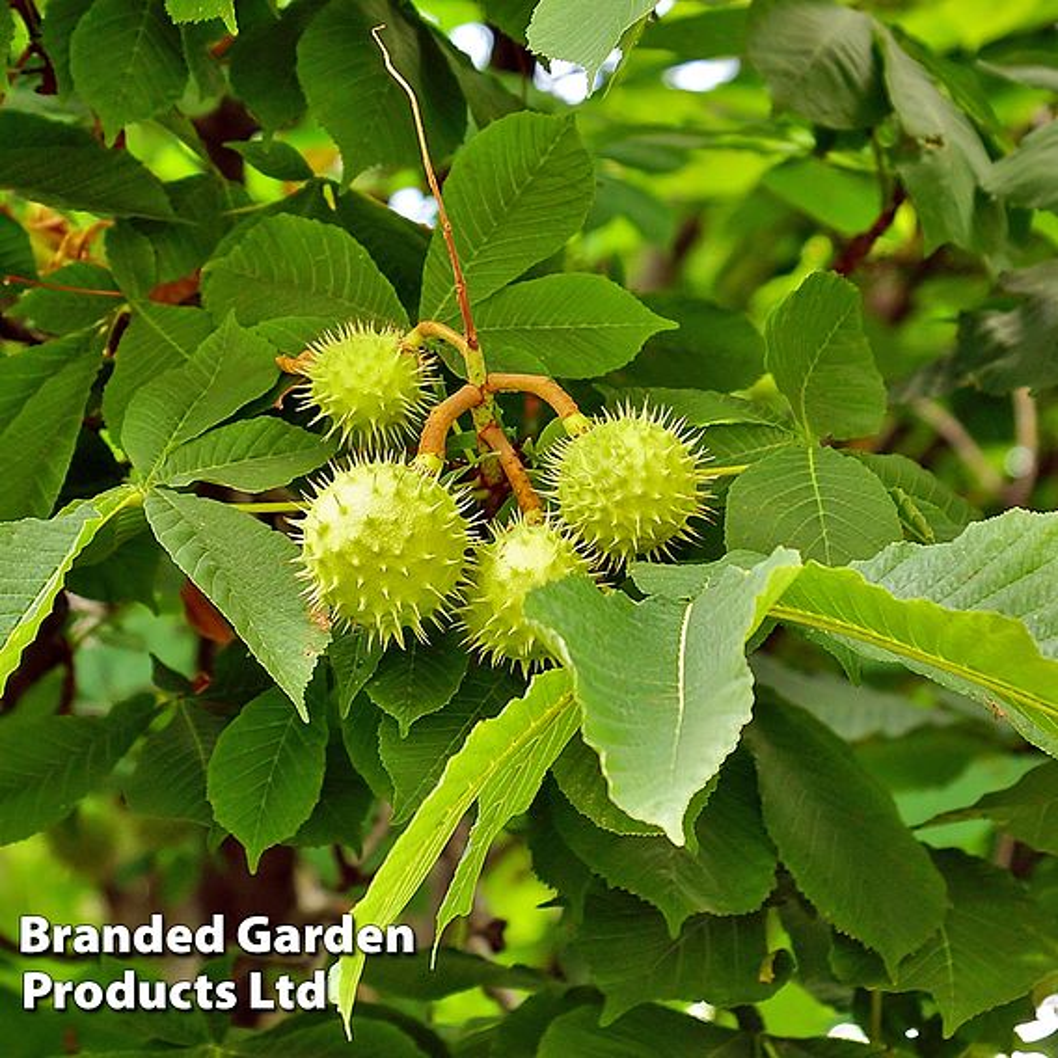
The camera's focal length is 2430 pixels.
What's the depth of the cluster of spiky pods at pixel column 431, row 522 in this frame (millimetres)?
Approximately 708 millimetres.
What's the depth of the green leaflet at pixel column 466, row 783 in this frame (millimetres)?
Approximately 618 millimetres.
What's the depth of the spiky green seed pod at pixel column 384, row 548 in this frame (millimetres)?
Approximately 700 millimetres.
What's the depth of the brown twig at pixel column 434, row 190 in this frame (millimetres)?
Approximately 737 millimetres.
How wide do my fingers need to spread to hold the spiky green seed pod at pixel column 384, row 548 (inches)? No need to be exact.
That'd be about 2 inches.
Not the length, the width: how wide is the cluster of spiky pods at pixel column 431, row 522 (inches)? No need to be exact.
4 inches, roughly.
